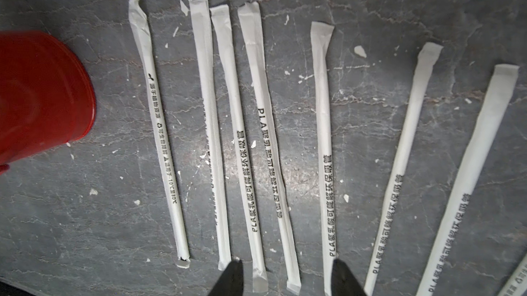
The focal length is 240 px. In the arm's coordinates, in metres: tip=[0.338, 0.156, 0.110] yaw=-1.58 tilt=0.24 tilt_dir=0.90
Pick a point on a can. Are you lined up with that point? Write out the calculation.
Can: at (16, 98)
Where the gripper would land: (315, 162)
Error right in the picture ≈ -0.196 m
Error up in the picture ≈ 0.048 m
Picture right, in the arm's axes = (cos(yaw), sin(yaw)) = (cos(-1.58), sin(-1.58)) = (-0.009, -1.000)
Picture up, in the arm's axes = (-sin(yaw), cos(yaw)) = (1.000, -0.009)
Move = error right * picture right + error up * picture up = -0.196 * (-0.009, -1.000) + 0.048 * (1.000, -0.009) = (0.050, 0.196) m
New position = tip + move = (0.338, 0.156) + (0.050, 0.196) = (0.388, 0.352) m
Length of the move = sqrt(0.050^2 + 0.196^2) = 0.202 m
Lined up (within 0.02 m)? 0.202 >= 0.02, so no
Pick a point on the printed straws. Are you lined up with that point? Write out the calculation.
Printed straws: at (325, 143)
Where the gripper would land: (315, 162)
Error right in the picture ≈ 0.007 m
Error up in the picture ≈ 0.018 m
Picture right, in the arm's axes = (cos(yaw), sin(yaw)) = (cos(-1.58), sin(-1.58)) = (-0.009, -1.000)
Picture up, in the arm's axes = (-sin(yaw), cos(yaw)) = (1.000, -0.009)
Move = error right * picture right + error up * picture up = 0.007 * (-0.009, -1.000) + 0.018 * (1.000, -0.009) = (0.018, -0.007) m
New position = tip + move = (0.338, 0.156) + (0.018, -0.007) = (0.356, 0.149) m
Length of the move = sqrt(0.018^2 + (-0.007)^2) = 0.019 m
Lined up (within 0.02 m)? 0.019 < 0.02, so yes
